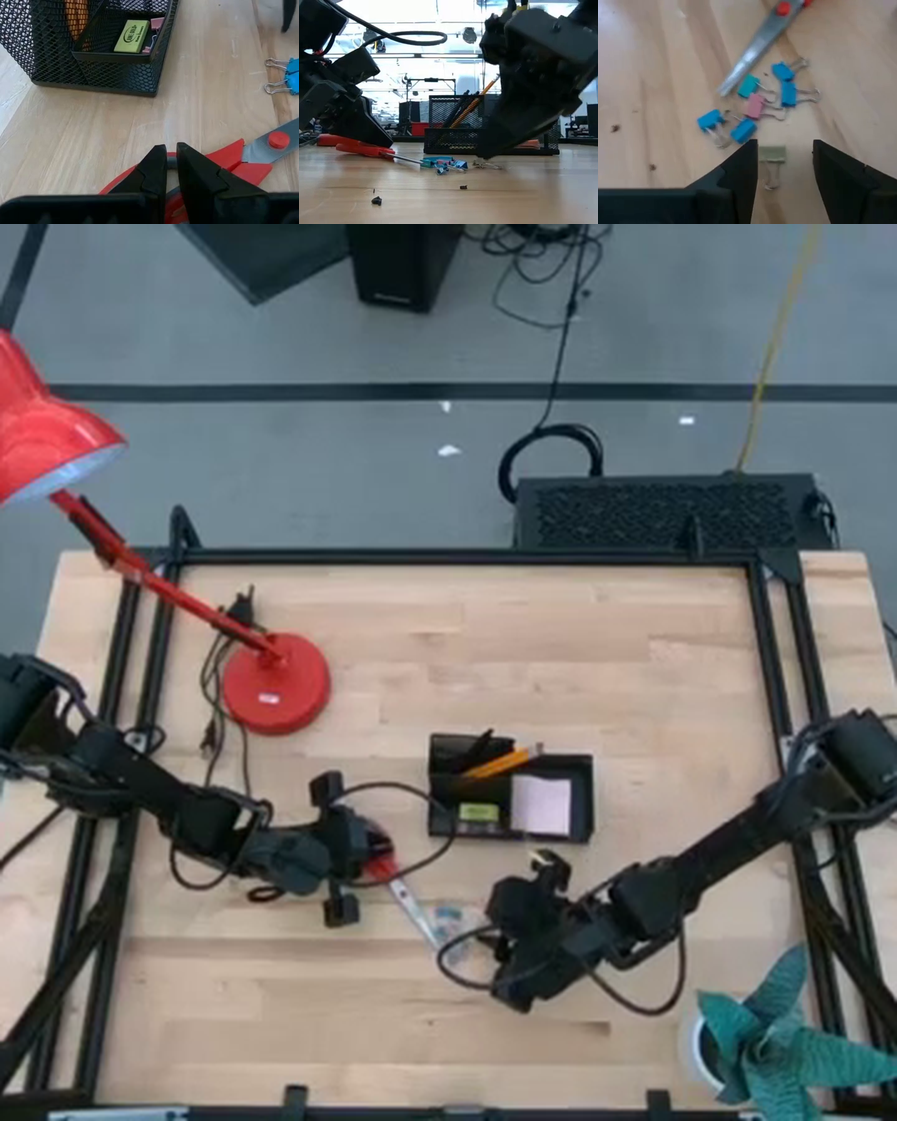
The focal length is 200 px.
Can you measure the pale clip @ [772, 155] to the point at [677, 129] in cm?
=> Roughly 6.8 centimetres.
Need the closer of the point at [801, 30] and the pale clip @ [772, 155] to the camera.
=> The pale clip @ [772, 155] is closer to the camera.
What depth does the camera see the point at [629, 78] at in cm?
=> Close to 17.2 centimetres.
the depth at the point at [783, 206] in cm?
=> Estimated at 10.7 centimetres.
Which is at less depth: the point at [677, 129] or the point at [838, 108]?
=> The point at [838, 108], by the look of it.
